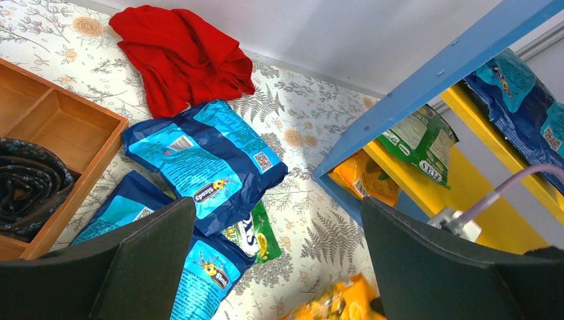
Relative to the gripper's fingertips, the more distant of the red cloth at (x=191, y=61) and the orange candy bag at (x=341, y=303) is the red cloth.
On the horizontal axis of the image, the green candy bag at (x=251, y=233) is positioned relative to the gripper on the left.
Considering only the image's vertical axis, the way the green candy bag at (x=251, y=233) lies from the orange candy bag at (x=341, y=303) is up.
